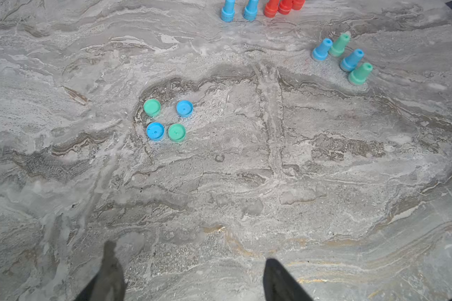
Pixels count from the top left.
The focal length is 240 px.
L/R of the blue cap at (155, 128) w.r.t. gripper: Left.
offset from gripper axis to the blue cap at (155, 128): Left by 2.2in and down by 2.2in.
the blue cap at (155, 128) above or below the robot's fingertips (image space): Above.
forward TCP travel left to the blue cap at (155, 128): 10.1in.
